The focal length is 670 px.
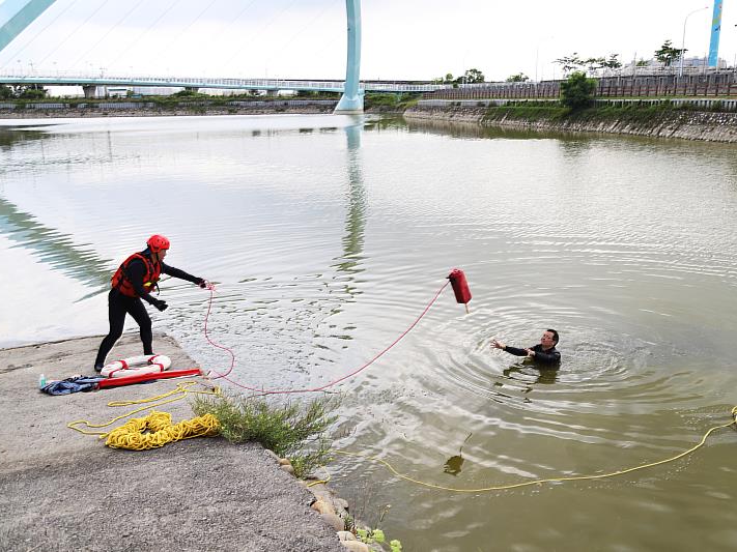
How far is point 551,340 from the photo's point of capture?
9.01 metres

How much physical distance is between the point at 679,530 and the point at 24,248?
677 inches

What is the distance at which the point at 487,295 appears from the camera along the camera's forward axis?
12360 millimetres

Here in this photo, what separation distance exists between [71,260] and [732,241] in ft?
51.8

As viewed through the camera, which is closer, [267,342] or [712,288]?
[267,342]

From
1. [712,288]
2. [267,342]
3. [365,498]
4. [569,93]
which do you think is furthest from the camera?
[569,93]

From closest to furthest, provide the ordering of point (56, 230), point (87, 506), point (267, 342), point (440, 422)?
point (87, 506)
point (440, 422)
point (267, 342)
point (56, 230)

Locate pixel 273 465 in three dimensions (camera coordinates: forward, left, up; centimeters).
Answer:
(594, 84, -167)

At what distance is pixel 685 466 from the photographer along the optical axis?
6849mm

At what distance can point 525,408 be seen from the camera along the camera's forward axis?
8151 mm

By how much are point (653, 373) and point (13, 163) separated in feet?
131

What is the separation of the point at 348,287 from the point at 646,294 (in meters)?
5.56

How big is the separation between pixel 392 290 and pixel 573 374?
15.4 ft

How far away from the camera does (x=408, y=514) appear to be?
20.3ft

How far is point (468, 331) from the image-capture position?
10.6 meters

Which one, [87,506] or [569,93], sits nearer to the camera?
[87,506]

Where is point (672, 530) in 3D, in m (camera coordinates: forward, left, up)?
(5.87, -2.66, -2.23)

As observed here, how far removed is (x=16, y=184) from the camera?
3014cm

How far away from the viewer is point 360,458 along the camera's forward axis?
7110 millimetres

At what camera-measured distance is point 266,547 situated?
4.81m

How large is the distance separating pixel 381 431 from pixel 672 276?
837 cm

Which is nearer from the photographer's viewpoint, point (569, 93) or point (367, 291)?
point (367, 291)

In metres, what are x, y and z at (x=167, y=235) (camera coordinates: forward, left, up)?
(18.70, 5.58, 1.12)
